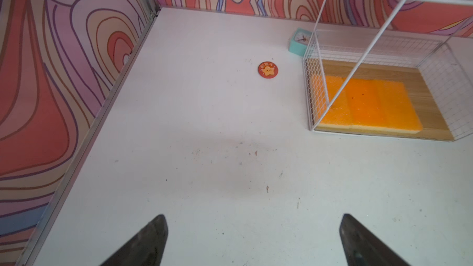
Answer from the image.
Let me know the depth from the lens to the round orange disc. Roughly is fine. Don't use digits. Four hundred twenty-eight millimetres.
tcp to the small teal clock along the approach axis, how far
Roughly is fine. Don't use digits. Four hundred eighteen millimetres.
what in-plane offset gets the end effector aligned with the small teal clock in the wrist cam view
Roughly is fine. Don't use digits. One hundred twenty-three millimetres to the right, sixty-four millimetres up.
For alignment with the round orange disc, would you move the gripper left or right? Right.
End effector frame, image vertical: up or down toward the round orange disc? Up.
